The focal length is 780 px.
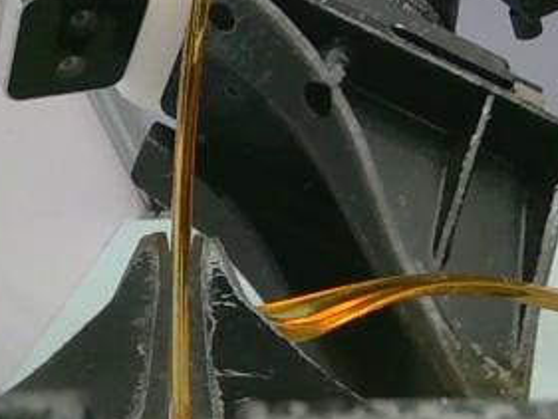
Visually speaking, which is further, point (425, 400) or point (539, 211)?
point (539, 211)

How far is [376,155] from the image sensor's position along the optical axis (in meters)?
0.19

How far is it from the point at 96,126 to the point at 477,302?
85.1 cm

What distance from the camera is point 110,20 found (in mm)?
221

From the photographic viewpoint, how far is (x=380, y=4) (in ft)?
0.70

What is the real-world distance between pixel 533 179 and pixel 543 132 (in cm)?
1.2

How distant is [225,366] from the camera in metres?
0.08

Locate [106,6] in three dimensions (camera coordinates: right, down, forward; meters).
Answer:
(-0.050, -0.059, 0.217)

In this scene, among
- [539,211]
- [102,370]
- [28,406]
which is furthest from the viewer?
[539,211]

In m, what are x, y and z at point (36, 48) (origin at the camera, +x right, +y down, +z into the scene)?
(-0.070, -0.046, 0.216)

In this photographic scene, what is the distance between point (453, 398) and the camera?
36 millimetres

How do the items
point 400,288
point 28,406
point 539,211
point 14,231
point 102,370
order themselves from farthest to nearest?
point 14,231, point 539,211, point 400,288, point 102,370, point 28,406

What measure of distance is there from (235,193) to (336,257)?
0.04 m

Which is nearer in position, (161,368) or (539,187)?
(161,368)

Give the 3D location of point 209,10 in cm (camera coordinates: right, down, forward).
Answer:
(-1.8, -5.2, 19.7)

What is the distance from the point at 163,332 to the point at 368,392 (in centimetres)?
5.9

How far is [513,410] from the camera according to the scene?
3.7 cm

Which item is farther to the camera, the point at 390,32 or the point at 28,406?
the point at 390,32

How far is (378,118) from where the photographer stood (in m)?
0.20

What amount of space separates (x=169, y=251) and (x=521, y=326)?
0.09 meters

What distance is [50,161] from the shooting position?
0.89 metres

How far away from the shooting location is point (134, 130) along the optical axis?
3.265 feet

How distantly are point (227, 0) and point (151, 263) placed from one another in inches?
3.81
